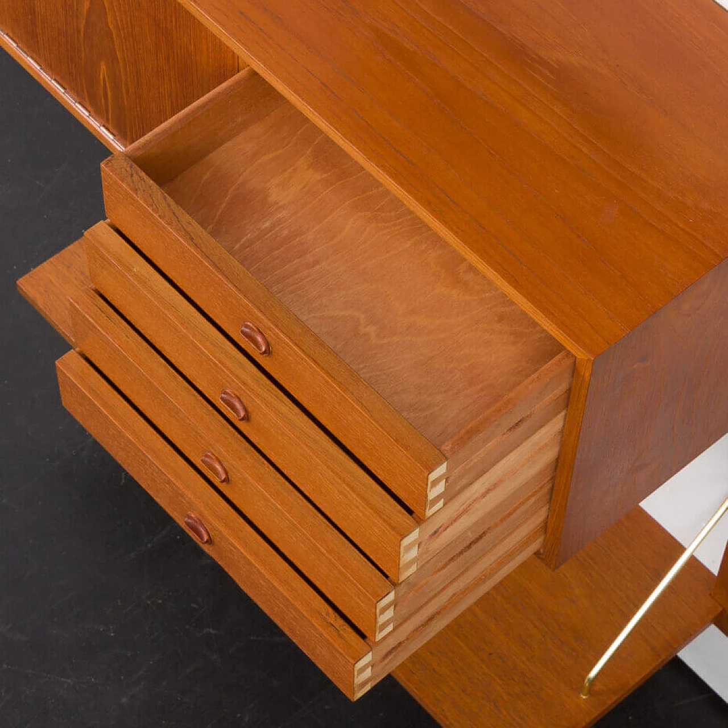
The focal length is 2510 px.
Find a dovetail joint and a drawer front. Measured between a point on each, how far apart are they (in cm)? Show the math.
Dovetail joint: pixel (436, 489), depth ~ 260.3 cm
Drawer front: pixel (277, 332), depth ~ 268.2 cm
Offset across the image ~ 23.5 cm
Depth offset = 268.2 - 260.3 = 7.9 cm
Straight-line distance = sqrt(offset across the image**2 + depth offset**2) = sqrt(23.5**2 + 7.9**2) = 24.8 cm
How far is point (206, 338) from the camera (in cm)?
279.5
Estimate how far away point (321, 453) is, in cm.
271.1
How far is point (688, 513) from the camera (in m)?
3.479
